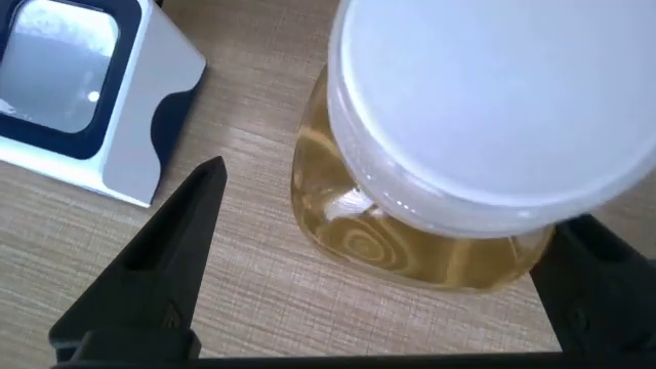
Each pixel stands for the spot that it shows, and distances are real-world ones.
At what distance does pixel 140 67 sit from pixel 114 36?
25 millimetres

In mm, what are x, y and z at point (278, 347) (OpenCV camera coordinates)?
(-30, 103, 205)

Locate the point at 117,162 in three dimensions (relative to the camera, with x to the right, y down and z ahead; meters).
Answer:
(-0.114, -0.011, 0.181)

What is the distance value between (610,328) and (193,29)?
0.958 feet

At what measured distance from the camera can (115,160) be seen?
0.586 ft

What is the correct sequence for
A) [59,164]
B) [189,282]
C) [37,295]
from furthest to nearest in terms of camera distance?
[37,295], [59,164], [189,282]

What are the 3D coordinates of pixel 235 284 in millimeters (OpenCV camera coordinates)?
(-60, 66, 215)

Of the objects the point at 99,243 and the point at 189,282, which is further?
the point at 99,243

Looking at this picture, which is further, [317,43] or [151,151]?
[317,43]

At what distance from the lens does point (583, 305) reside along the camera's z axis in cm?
7.6

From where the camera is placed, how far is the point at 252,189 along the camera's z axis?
228 millimetres

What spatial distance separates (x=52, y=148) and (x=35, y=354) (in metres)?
0.143

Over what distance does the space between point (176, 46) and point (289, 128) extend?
3.37 inches

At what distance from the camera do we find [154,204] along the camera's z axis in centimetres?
22.9

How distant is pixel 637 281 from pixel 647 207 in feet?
0.632

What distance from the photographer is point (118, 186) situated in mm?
187

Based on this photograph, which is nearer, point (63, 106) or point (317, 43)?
point (63, 106)

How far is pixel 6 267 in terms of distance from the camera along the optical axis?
22.9cm

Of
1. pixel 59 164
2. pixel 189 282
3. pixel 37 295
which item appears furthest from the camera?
pixel 37 295

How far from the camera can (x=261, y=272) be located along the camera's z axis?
0.216 metres

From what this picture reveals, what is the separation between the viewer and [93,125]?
0.176m

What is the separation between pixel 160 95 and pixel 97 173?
0.057 meters

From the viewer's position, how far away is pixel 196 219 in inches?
3.62
